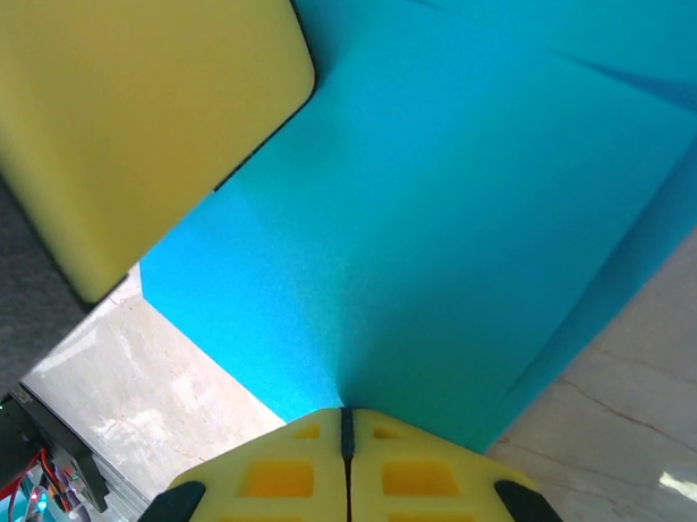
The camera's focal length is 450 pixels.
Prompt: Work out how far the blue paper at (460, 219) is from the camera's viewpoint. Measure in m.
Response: Estimated at 0.059 metres.

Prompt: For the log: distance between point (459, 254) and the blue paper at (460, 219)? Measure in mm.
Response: Around 5 millimetres.

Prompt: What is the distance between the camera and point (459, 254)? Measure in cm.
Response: Around 6.1 centimetres.

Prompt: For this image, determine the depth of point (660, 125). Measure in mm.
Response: The camera is 43 millimetres from point (660, 125).

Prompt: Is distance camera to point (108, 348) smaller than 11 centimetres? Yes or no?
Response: No.

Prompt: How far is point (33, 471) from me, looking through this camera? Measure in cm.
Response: It's about 34.7 centimetres away.

